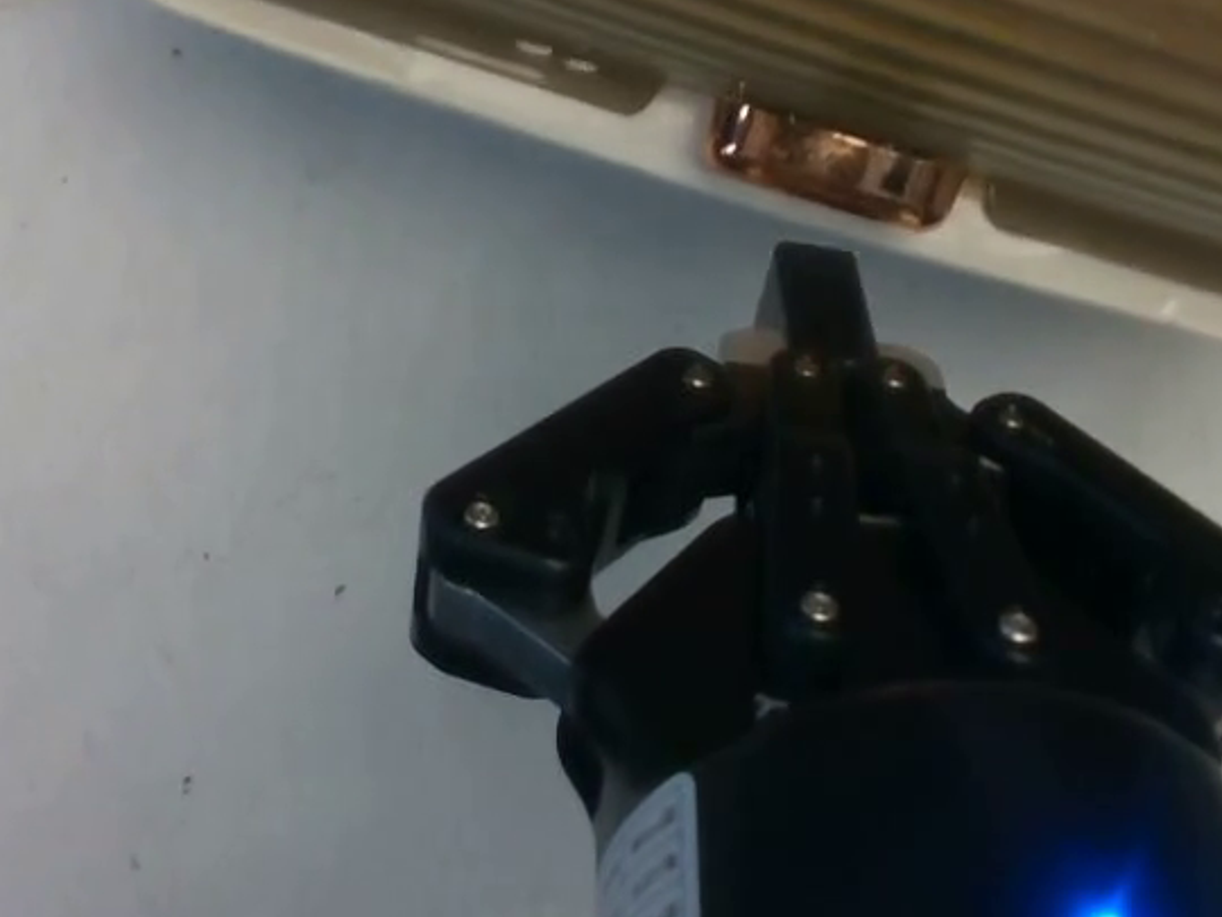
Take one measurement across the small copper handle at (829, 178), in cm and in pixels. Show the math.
Actual size ≈ 1.3 cm
Edge pixels: (822, 205), (844, 132)
Size in pixels = √((844 - 822)² + (205 - 132)²) = 76 px
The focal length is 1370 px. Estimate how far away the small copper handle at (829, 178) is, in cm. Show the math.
Distance = focal length · actual size / size in pixels = 1370 · 1.3 / 76 = 23.4 cm
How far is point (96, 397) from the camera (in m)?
0.390
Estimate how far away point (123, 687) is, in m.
0.417
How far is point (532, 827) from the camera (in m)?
0.437
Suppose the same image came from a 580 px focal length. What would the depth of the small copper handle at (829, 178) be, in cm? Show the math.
Distance = focal length · actual size / size in pixels = 580 · 1.3 / 76 = 9.9 cm
